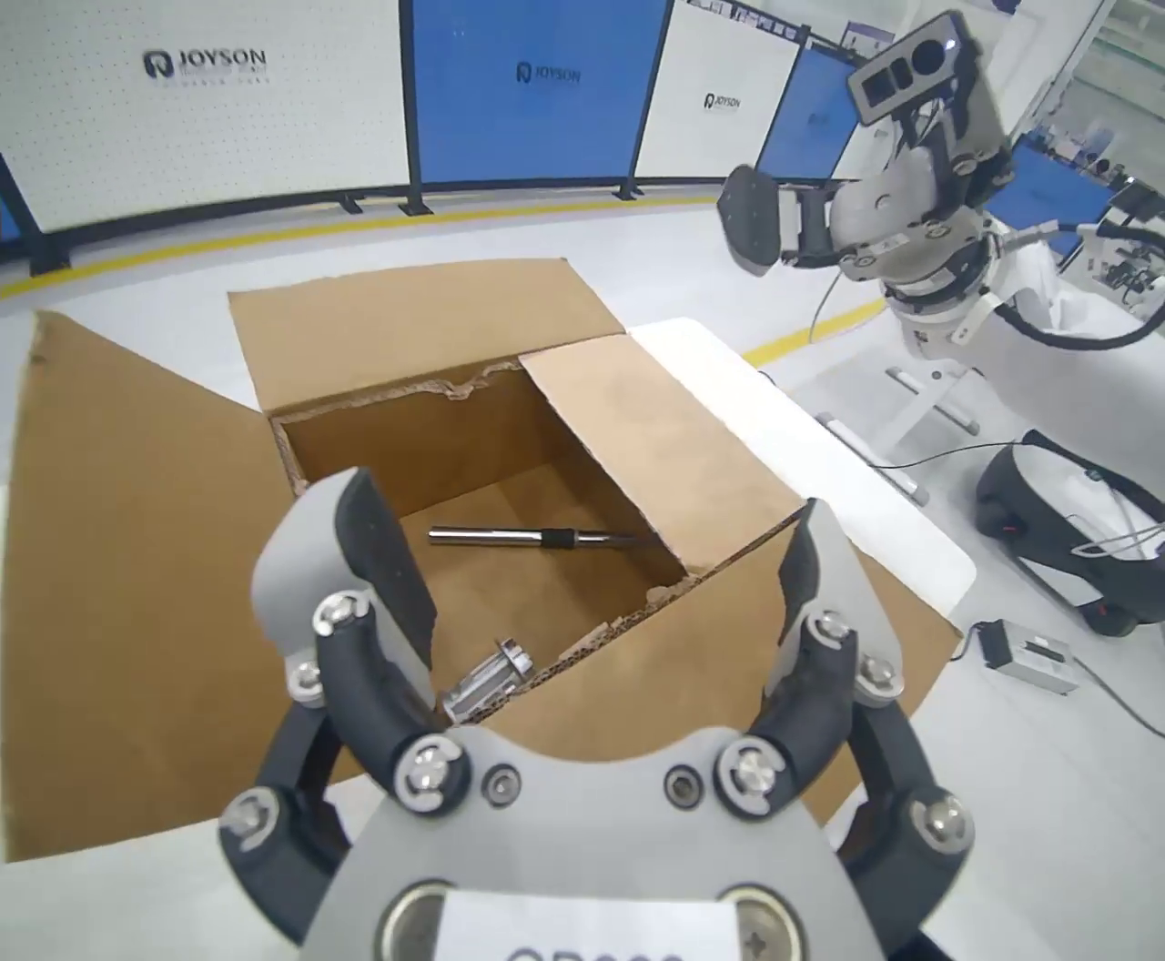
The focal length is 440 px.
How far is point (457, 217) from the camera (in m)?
2.217
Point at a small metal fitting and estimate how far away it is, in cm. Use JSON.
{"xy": [491, 678], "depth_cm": 32.0}
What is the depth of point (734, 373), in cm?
71.4
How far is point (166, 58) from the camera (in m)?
1.285
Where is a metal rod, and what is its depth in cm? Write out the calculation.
Pixel: (518, 536)
Edge pixels: (428, 537), (643, 540)
Span in pixels = sqrt((643 - 428)**2 + (540 - 537)**2) = 215 px
Real span ~ 21.6 cm
Depth = focal length * real span / span in pixels = 440 * 21.6 / 215 = 44.2 cm
